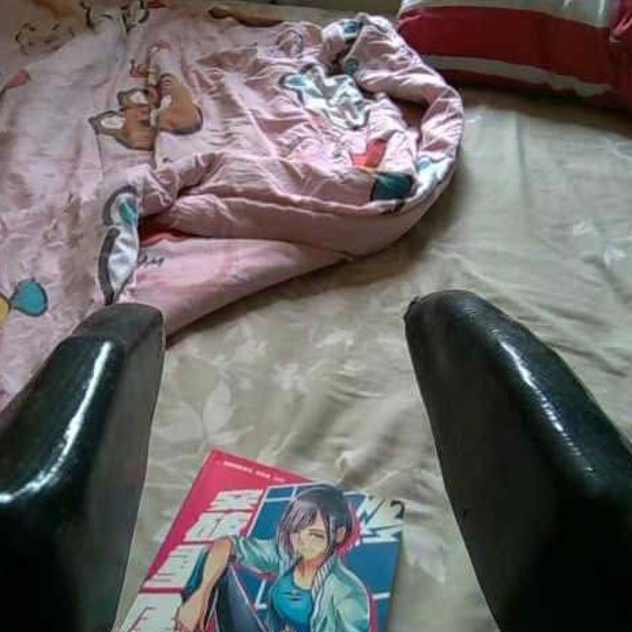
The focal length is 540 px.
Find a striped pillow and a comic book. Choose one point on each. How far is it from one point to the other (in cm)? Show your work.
Striped pillow: at (629, 53), depth ≈ 75.8 cm
Comic book: at (275, 560), depth ≈ 35.1 cm
Gap in the image plane ≈ 73.9 cm
Depth gap = 75.8 - 35.1 = 40.7 cm
Straight-line distance = √(gap in the image plane² + depth gap²) = √(73.9² + 40.7²) = 84.4 cm
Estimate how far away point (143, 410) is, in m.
0.084
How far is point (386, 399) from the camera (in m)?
0.454
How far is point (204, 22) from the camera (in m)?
1.104
